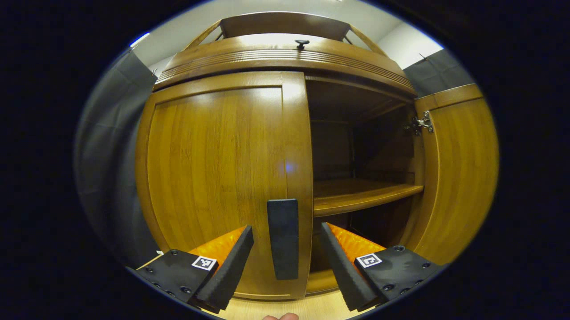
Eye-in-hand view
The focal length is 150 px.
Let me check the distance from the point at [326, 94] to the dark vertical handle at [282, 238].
28.8 centimeters.
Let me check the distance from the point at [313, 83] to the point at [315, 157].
37.3 centimeters.
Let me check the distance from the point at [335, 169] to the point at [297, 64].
47.6 centimeters.
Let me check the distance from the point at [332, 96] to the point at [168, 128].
30.8 centimeters.
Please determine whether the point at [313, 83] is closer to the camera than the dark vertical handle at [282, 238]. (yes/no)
No.
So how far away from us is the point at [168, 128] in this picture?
15.1 centimeters.
